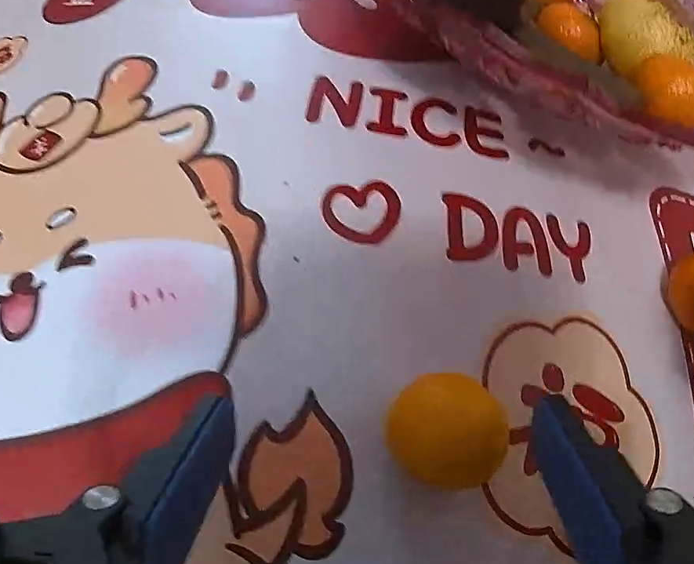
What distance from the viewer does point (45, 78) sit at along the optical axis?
0.597 feet

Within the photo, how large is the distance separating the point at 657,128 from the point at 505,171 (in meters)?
0.08

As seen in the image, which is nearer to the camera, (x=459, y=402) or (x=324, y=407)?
(x=459, y=402)

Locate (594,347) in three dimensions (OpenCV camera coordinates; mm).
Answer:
(94, 25, 166)

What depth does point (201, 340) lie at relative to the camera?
5.65 inches

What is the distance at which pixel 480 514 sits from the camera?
13.2 cm

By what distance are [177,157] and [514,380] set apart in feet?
0.48

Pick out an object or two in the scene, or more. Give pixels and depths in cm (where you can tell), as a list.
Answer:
- small orange citrus [447,430]: 11.6 cm
- tangerine [689,291]: 16.3 cm
- rough yellow fruit [647,28]: 17.7 cm
- pink glass fruit bowl [537,60]

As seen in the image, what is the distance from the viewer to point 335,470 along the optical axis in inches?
5.23

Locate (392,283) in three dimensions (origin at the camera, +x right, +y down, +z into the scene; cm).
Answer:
(1.5, 0.1, 16.3)

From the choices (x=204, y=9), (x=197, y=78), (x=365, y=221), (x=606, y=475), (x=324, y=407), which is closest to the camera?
(x=606, y=475)

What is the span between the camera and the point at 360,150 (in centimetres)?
18.8

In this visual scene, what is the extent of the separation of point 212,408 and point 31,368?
7.6 cm

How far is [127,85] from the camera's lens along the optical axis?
186mm

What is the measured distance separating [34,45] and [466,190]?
23.1 centimetres

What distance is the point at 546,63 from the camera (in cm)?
13.0

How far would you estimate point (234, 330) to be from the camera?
0.482 ft

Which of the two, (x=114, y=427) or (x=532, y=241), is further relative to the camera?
(x=532, y=241)
